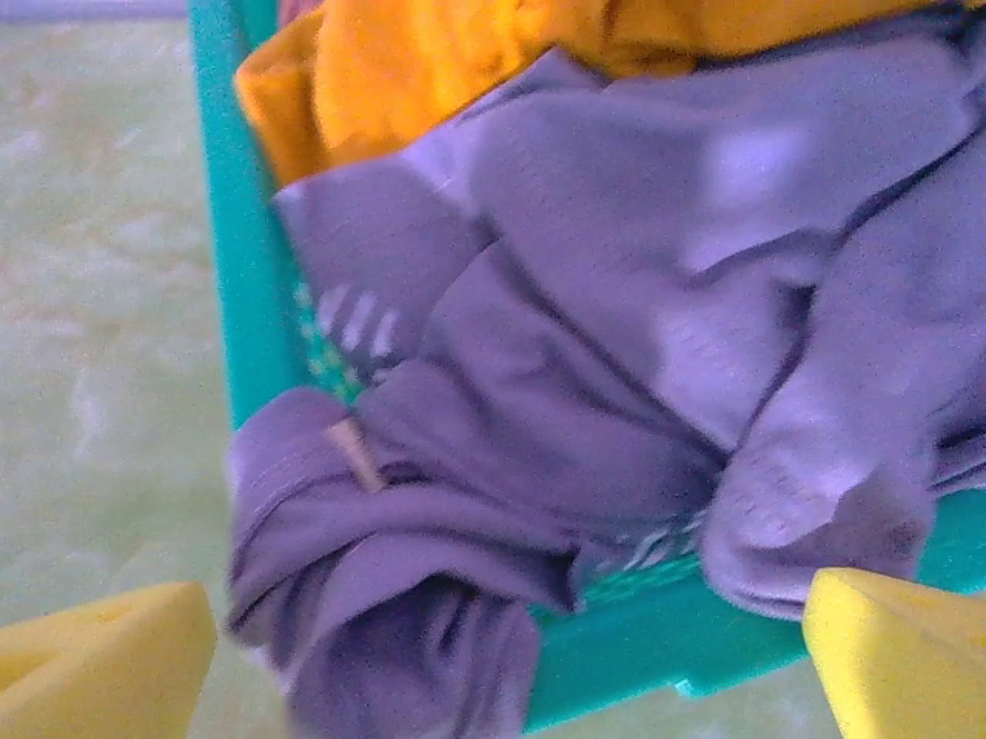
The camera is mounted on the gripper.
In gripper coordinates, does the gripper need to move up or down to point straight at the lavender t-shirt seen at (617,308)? up
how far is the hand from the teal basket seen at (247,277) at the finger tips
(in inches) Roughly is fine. approx. 4 inches
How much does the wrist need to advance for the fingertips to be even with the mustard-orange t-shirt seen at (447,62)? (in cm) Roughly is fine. approx. 11 centimeters
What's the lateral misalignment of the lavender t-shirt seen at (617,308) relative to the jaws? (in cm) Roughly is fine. right by 2 centimeters
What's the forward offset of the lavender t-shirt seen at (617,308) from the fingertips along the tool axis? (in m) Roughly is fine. approx. 0.05 meters
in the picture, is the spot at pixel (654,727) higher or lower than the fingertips lower
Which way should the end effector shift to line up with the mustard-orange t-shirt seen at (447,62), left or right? left
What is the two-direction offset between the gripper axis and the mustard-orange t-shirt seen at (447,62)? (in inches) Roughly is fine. left by 1 inch, then up by 3 inches
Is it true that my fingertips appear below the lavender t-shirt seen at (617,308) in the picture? yes
